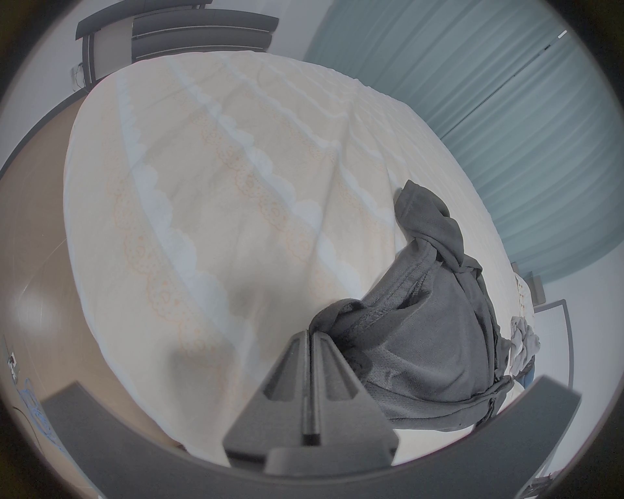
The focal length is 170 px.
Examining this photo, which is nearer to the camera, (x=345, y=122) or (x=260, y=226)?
(x=260, y=226)

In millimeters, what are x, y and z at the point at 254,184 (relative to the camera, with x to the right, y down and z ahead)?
(-39, -45, 107)

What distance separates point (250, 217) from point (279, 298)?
5.1cm

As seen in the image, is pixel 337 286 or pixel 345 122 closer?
pixel 337 286

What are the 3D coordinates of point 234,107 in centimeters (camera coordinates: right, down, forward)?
(-7.7, -14.2, 12.7)

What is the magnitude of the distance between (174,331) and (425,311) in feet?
0.666

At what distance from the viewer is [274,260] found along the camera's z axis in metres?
0.096

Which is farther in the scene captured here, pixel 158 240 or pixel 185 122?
pixel 185 122

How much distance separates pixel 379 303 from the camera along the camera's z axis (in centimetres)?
11.2

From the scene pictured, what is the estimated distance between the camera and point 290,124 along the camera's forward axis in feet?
0.492

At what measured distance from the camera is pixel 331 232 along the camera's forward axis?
12.2 cm

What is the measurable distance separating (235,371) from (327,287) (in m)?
0.071

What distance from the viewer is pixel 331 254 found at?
0.379 feet

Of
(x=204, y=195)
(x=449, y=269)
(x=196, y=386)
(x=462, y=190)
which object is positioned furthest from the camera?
(x=462, y=190)

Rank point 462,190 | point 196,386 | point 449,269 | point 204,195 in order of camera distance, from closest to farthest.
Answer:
point 196,386
point 204,195
point 449,269
point 462,190

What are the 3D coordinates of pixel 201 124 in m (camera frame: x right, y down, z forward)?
(-0.093, -0.105, 0.104)

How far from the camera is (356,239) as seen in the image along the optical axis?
0.430 ft

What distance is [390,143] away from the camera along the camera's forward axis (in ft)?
0.816

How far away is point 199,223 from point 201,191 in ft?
0.071

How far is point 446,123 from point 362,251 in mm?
1565

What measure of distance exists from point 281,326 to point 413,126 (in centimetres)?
73.9

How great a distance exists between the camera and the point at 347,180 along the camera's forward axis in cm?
15.1

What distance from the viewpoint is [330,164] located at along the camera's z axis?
0.480 ft
